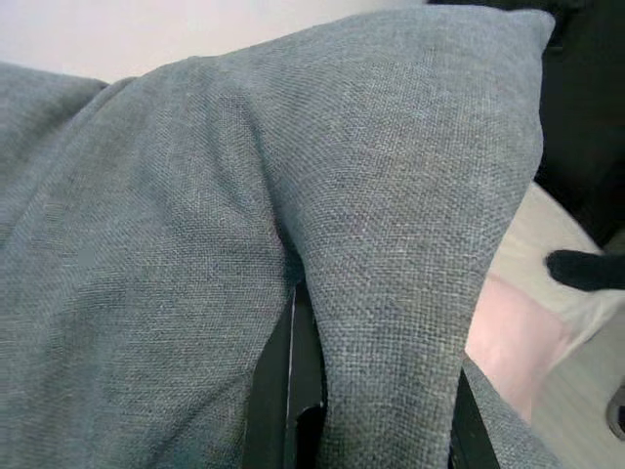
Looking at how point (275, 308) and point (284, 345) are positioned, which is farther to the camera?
point (275, 308)

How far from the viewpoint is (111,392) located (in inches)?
3.61

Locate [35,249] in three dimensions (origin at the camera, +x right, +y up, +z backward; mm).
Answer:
(-80, -6, -114)

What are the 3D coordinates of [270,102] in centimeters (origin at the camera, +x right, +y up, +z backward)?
(-1.2, 3.6, -11.2)

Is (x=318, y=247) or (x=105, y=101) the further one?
(x=105, y=101)

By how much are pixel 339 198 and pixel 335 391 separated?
0.126 feet

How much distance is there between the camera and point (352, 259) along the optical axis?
0.249ft

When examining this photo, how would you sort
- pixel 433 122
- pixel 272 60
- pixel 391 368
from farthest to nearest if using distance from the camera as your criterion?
1. pixel 272 60
2. pixel 433 122
3. pixel 391 368

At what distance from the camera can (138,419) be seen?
0.087m

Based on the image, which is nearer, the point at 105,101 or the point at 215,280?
the point at 215,280

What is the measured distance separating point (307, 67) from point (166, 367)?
8.7 centimetres

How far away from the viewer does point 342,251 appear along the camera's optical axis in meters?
0.078

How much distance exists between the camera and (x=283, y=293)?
103 millimetres

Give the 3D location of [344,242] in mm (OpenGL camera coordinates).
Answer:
(6, -3, -79)

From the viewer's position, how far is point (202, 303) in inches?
3.90

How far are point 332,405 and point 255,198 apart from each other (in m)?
0.058

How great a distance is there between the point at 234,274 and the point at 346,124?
4.7cm

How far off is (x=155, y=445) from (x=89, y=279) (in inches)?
1.78

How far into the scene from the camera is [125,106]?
13.6cm

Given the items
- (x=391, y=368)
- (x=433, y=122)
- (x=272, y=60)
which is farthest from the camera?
(x=272, y=60)

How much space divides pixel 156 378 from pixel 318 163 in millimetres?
62

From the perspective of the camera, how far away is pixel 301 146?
0.321ft

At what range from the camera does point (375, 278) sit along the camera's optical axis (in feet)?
0.237
